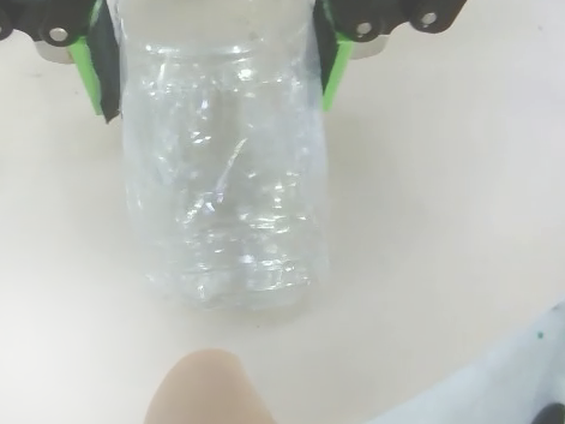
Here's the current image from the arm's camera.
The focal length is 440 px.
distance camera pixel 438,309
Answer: The distance between the lens and pixel 438,309 is 17.0 cm.
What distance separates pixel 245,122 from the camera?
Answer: From the viewpoint of this photo, pixel 245,122 is 13.6 cm away.
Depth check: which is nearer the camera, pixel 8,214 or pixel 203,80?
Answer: Of pixel 203,80 and pixel 8,214, the one nearer the lens is pixel 203,80.
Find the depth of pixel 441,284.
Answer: Pixel 441,284 is at a depth of 17.4 cm.
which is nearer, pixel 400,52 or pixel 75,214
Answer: Of pixel 400,52 and pixel 75,214, the lower depth value goes to pixel 75,214.
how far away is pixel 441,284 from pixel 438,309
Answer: Measured in 3D, the distance from pixel 438,309 to pixel 441,284 is 1.1 cm.
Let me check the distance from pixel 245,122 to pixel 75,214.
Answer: A string stretched from pixel 245,122 to pixel 75,214 would measure 7.9 cm.
